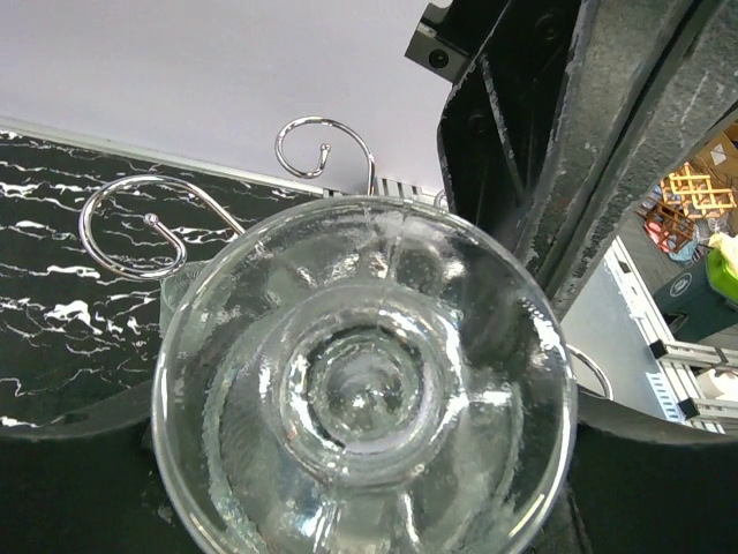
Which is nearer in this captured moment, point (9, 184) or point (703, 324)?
point (9, 184)

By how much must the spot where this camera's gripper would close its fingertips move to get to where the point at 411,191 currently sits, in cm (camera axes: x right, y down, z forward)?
(7.6, -18.4, 67.6)

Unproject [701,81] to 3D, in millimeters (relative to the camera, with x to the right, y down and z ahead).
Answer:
(63, -38, 84)

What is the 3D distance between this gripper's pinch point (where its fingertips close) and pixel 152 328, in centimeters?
43.2

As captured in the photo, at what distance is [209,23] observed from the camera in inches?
22.76

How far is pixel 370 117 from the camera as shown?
2.341ft

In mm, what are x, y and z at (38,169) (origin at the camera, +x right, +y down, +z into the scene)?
(-425, -143, 569)

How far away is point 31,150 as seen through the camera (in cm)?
58.2

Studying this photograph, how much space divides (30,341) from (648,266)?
9.650ft

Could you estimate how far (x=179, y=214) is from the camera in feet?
1.997

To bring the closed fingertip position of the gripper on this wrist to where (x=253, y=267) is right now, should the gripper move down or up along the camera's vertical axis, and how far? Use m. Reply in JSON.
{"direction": "up", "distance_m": 0.021}

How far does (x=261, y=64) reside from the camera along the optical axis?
0.627 m

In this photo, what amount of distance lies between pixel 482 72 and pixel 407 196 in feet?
2.278

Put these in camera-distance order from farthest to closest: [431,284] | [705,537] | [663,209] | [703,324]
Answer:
[663,209]
[703,324]
[431,284]
[705,537]

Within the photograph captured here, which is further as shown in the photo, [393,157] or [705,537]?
[393,157]

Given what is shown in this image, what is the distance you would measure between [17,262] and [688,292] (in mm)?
2434

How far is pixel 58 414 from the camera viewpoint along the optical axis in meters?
0.422

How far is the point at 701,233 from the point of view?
276.0cm

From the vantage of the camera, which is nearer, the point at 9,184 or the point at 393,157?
the point at 9,184

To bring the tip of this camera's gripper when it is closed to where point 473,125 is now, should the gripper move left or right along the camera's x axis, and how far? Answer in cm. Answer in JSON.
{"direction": "right", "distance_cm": 3.2}

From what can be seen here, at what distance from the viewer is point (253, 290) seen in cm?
6.6

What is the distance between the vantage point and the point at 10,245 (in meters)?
0.500

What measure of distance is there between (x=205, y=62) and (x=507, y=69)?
2.032ft

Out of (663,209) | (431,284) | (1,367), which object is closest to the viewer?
(431,284)

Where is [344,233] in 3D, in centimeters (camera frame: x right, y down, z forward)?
(-0.4, -0.7, 7.0)

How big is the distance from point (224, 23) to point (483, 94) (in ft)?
1.899

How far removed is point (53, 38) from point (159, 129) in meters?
0.164
